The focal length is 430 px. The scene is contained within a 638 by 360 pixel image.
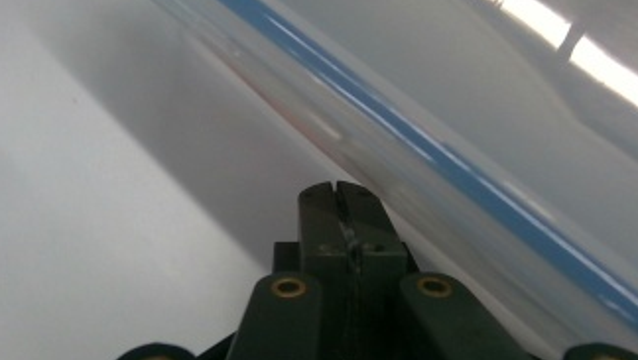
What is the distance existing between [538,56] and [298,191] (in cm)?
11.0

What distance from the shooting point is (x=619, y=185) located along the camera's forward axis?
0.449 ft

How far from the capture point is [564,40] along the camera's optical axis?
0.17m

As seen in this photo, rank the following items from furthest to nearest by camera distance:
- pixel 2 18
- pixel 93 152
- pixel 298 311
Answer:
1. pixel 2 18
2. pixel 93 152
3. pixel 298 311

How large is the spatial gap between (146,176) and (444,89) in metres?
0.11

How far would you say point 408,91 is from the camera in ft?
0.51

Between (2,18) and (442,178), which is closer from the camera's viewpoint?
(442,178)

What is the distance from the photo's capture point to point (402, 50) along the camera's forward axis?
167 mm

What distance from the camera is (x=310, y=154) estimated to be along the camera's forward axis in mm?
137

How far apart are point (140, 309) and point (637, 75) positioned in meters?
0.20

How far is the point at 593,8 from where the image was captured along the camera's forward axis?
7.28 inches

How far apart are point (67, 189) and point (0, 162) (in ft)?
0.08

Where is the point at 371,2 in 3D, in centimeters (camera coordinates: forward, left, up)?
(17.6, -2.1, 7.1)

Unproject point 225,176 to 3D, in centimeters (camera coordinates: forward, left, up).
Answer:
(13.7, 3.0, 0.1)

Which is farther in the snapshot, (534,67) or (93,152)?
(534,67)

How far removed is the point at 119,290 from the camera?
118mm

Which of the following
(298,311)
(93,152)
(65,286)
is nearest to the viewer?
(298,311)

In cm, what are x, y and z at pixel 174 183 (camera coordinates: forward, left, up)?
(13.4, 4.6, -0.1)

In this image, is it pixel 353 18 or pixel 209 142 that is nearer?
pixel 209 142

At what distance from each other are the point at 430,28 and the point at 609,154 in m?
0.08

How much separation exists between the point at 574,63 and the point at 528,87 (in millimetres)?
24

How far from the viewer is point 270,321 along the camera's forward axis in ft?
0.20

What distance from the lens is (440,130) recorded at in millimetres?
144
